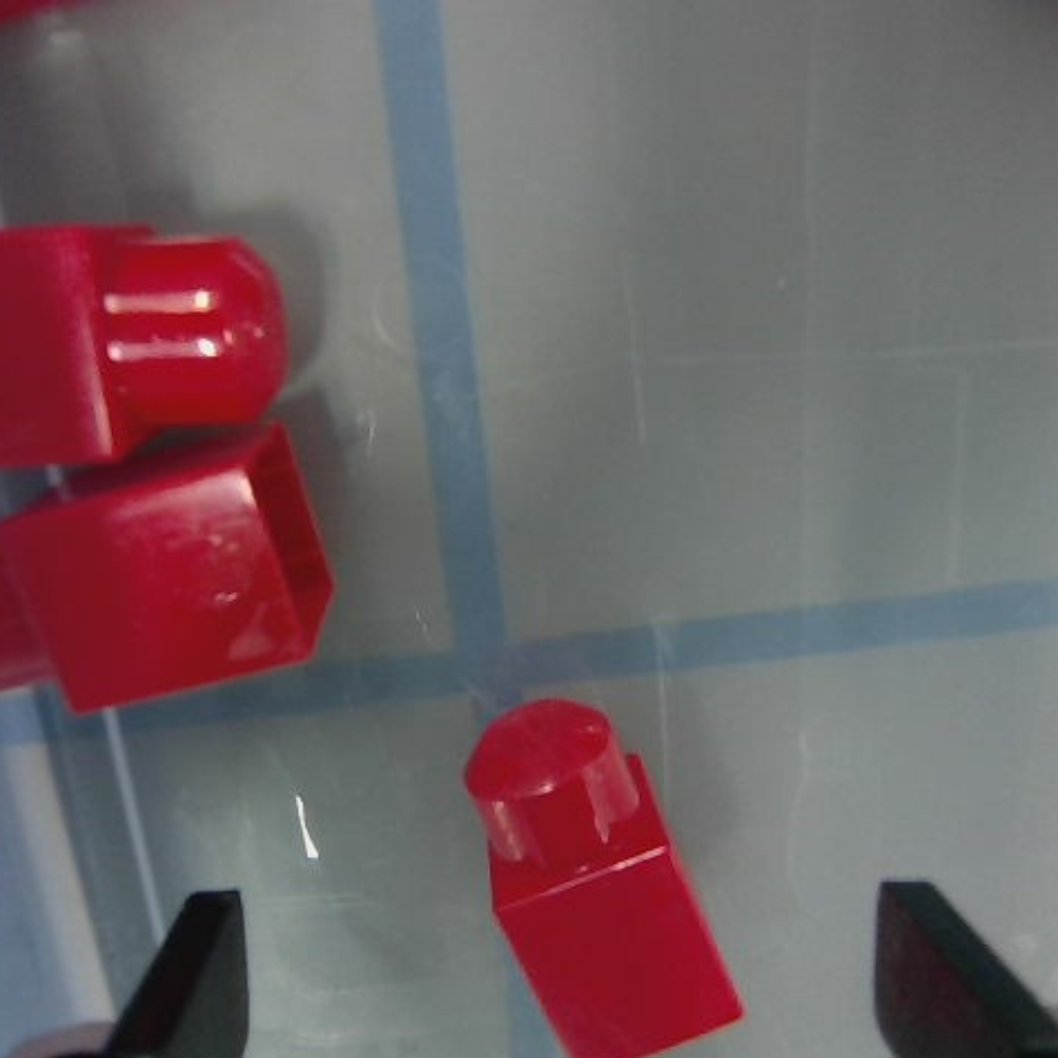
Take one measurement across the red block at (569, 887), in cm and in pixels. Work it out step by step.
Real size: about 3.0 cm
Endpoints: (499, 917), (674, 844)
Size in the image = sqrt((674 - 499)^2 + (917 - 844)^2) = 190 px
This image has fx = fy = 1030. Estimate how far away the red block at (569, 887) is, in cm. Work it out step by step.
Distance from the camera = focal length * real size / size in the image = 1030 * 3.0 / 190 = 16.3 cm
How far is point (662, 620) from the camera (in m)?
0.194
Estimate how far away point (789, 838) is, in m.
0.210
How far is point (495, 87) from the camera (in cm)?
16.5
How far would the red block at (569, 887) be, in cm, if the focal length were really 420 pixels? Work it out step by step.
Distance from the camera = focal length * real size / size in the image = 420 * 3.0 / 190 = 6.6 cm
